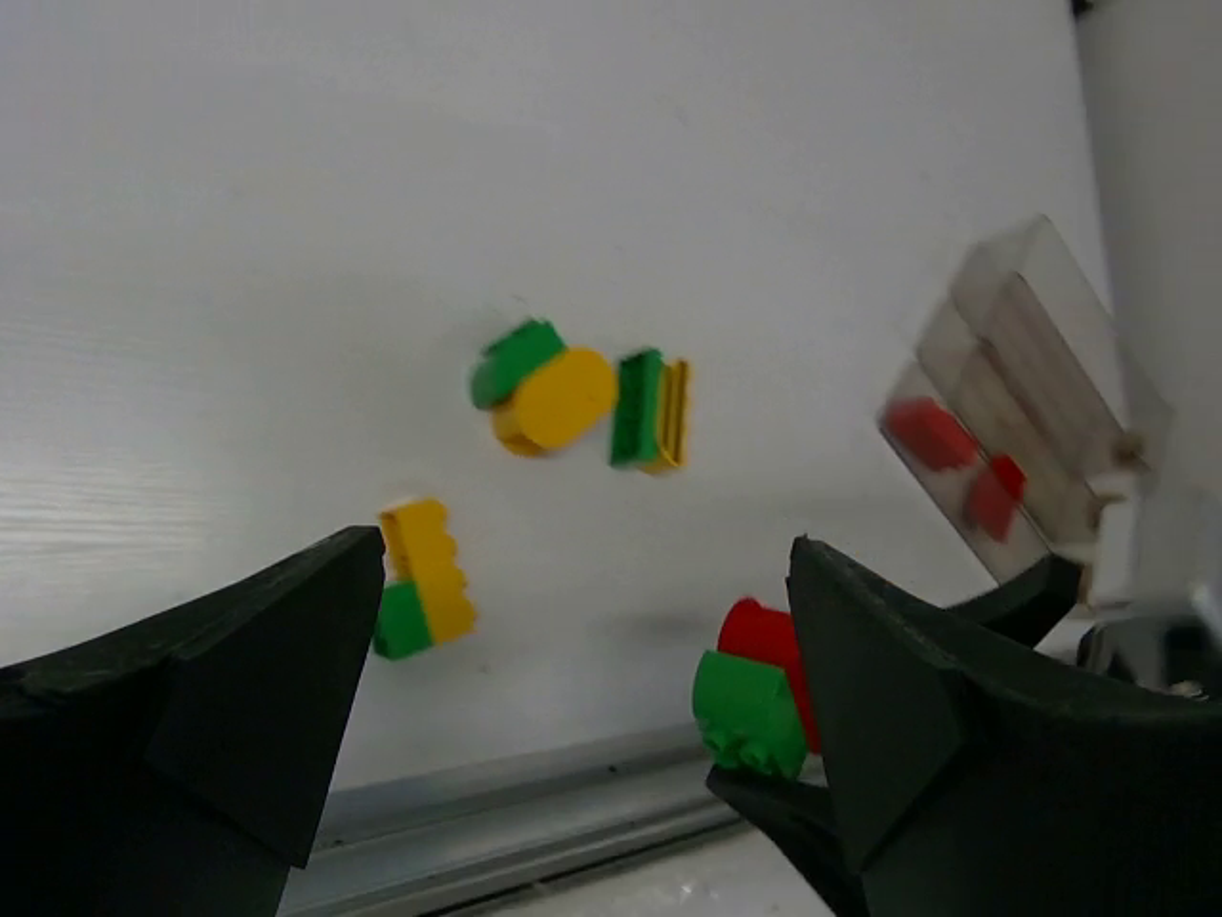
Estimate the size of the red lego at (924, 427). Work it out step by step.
Actual span ≈ 6.3 cm
Edges: (899, 402), (963, 465)
Span in pixels = sqrt((963 - 899)^2 + (465 - 402)^2) = 90 px
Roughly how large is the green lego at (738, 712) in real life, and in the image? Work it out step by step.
Actual span ≈ 3.9 cm
Edges: (694, 704), (801, 724)
Span in pixels = sqrt((801 - 694)^2 + (724 - 704)^2) = 109 px
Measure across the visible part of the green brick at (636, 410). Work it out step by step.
Actual span ≈ 6.5 cm
Edges: (633, 464), (641, 351)
Span in pixels = sqrt((641 - 633)^2 + (464 - 351)^2) = 113 px
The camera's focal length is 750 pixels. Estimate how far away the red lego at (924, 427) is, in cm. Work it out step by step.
Depth = focal length * actual span / span in pixels = 750 * 6.3 / 90 = 52.5 cm
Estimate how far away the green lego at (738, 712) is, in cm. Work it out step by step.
Depth = focal length * actual span / span in pixels = 750 * 3.9 / 109 = 26.8 cm
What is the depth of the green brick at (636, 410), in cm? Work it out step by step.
Depth = focal length * actual span / span in pixels = 750 * 6.5 / 113 = 43.1 cm
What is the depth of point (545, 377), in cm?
37.3
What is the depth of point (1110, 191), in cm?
80.5
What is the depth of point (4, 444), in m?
0.283
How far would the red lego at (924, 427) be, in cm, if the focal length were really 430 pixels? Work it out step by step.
Depth = focal length * actual span / span in pixels = 430 * 6.3 / 90 = 30.1 cm
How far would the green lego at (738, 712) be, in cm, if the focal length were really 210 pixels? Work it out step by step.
Depth = focal length * actual span / span in pixels = 210 * 3.9 / 109 = 7.5 cm
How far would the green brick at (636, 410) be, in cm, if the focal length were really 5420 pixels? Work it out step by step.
Depth = focal length * actual span / span in pixels = 5420 * 6.5 / 113 = 311.8 cm
